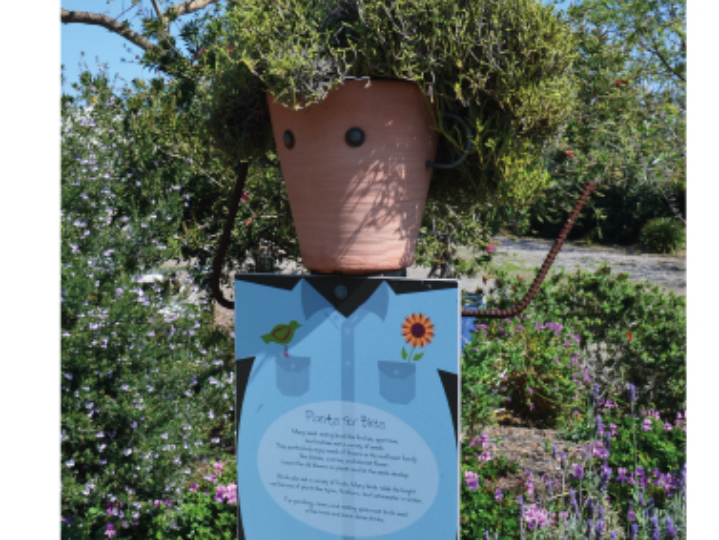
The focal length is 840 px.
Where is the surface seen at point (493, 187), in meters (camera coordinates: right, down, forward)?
(0.26, -0.16, 1.63)

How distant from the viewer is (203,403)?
340 centimetres

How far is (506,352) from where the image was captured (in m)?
3.91

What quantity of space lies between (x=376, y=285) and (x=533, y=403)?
8.84ft

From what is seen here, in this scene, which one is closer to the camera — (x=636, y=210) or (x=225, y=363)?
(x=225, y=363)

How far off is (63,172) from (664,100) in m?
3.38

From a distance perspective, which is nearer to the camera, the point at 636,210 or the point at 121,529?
the point at 121,529

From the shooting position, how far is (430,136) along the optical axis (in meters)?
1.59

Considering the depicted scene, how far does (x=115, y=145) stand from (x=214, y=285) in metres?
2.13

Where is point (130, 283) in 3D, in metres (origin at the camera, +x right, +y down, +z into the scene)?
(-0.87, 0.05, 3.20)

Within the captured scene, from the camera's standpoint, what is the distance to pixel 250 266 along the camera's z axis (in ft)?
13.7

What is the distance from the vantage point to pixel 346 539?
1.60 metres

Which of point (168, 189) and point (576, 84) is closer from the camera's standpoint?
point (576, 84)

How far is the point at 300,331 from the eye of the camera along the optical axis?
5.32ft

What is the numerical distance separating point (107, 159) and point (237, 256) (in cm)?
84

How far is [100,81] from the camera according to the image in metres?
4.11

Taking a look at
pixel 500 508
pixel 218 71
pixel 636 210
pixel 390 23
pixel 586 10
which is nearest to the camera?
pixel 390 23

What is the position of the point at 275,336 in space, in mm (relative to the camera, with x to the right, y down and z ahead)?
(-164, 131, 1642)

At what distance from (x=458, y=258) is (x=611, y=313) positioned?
0.82 m

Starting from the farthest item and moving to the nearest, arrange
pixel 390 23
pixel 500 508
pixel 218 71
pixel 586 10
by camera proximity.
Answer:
1. pixel 586 10
2. pixel 500 508
3. pixel 218 71
4. pixel 390 23

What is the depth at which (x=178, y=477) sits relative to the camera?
10.1 ft

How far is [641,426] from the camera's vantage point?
11.0 ft

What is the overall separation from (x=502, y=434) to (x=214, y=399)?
128 cm
